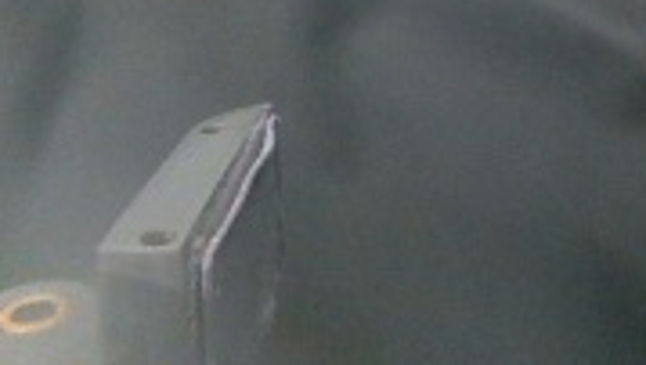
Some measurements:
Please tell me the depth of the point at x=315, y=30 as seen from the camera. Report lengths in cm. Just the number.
15.9
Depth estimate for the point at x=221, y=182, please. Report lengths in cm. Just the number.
8.1
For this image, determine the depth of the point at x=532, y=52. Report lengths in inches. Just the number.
5.7
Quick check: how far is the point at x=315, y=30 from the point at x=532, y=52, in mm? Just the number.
44
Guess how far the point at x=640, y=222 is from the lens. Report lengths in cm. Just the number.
12.6
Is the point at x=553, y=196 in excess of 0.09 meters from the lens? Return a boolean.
True
